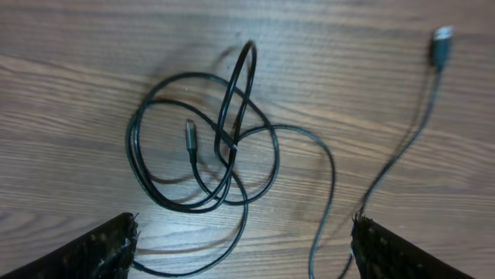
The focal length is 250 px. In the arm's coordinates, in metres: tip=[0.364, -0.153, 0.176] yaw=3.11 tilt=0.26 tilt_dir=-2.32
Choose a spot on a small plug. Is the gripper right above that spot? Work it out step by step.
Small plug: at (444, 33)
Where the gripper would land: (218, 127)
Error right in the picture ≈ 0.253 m
Error up in the picture ≈ 0.102 m
Picture right, in the arm's axes = (cos(yaw), sin(yaw)) = (cos(3.11), sin(3.11)) = (-1.000, 0.032)
Picture up, in the arm's axes = (-sin(yaw), cos(yaw)) = (-0.032, -1.000)
Move = error right · picture right + error up · picture up = 0.253 · (-1.000, 0.032) + 0.102 · (-0.032, -1.000) = (-0.256, -0.094) m
Target = tip + move = (0.364, -0.153) + (-0.256, -0.094) = (0.108, -0.247) m
Distance to move = √((-0.256)² + (-0.094)²) = 0.273 m
Lined up (within 0.02 m)? 0.273 ≥ 0.02, so no
